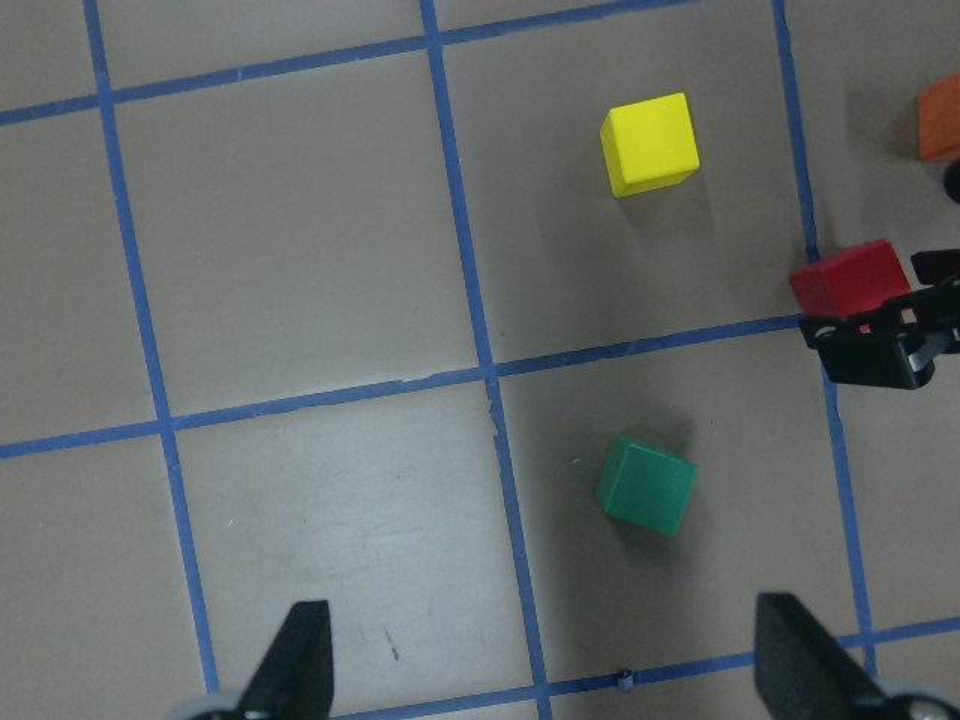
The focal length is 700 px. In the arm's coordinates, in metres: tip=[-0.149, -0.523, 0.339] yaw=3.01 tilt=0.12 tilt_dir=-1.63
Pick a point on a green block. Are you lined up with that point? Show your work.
Green block: pixel (645, 488)
Spot straight below the gripper: (509, 443)
Error right in the image ≈ 0.087 m
Error up in the image ≈ -0.025 m
Image right, in the arm's axes = (cos(yaw), sin(yaw)) = (cos(3.01), sin(3.01)) = (-0.991, 0.131)
Image up, in the arm's axes = (-sin(yaw), cos(yaw)) = (-0.131, -0.991)
Move = error right × image right + error up × image up = 0.087 × (-0.991, 0.131) + (-0.025) × (-0.131, -0.991) = (-0.083, 0.036) m
Goal = tip + move = (-0.149, -0.523) + (-0.083, 0.036) = (-0.232, -0.487) m
Distance to move = √((-0.083)² + 0.036²) = 0.090 m
Lined up (within 0.02 m)? 0.090 ≥ 0.02, so no
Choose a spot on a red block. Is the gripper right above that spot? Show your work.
Red block: pixel (851, 281)
Spot straight below the gripper: (509, 443)
Error right in the image ≈ 0.220 m
Error up in the image ≈ 0.106 m
Image right, in the arm's axes = (cos(yaw), sin(yaw)) = (cos(3.01), sin(3.01)) = (-0.991, 0.131)
Image up, in the arm's axes = (-sin(yaw), cos(yaw)) = (-0.131, -0.991)
Move = error right × image right + error up × image up = 0.220 × (-0.991, 0.131) + 0.106 × (-0.131, -0.991) = (-0.232, -0.076) m
Goal = tip + move = (-0.149, -0.523) + (-0.232, -0.076) = (-0.381, -0.599) m
Distance to move = √((-0.232)² + (-0.076)²) = 0.244 m
Lined up (within 0.02 m)? 0.244 ≥ 0.02, so no
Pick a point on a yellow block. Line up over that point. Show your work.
Yellow block: pixel (648, 141)
Spot straight below the gripper: (509, 443)
Error right in the image ≈ 0.092 m
Error up in the image ≈ 0.198 m
Image right, in the arm's axes = (cos(yaw), sin(yaw)) = (cos(3.01), sin(3.01)) = (-0.991, 0.131)
Image up, in the arm's axes = (-sin(yaw), cos(yaw)) = (-0.131, -0.991)
Move = error right × image right + error up × image up = 0.092 × (-0.991, 0.131) + 0.198 × (-0.131, -0.991) = (-0.117, -0.184) m
Goal = tip + move = (-0.149, -0.523) + (-0.117, -0.184) = (-0.266, -0.707) m
Distance to move = √((-0.117)² + (-0.184)²) = 0.218 m
Lined up before moving (within 0.02 m)? 0.218 ≥ 0.02, so no
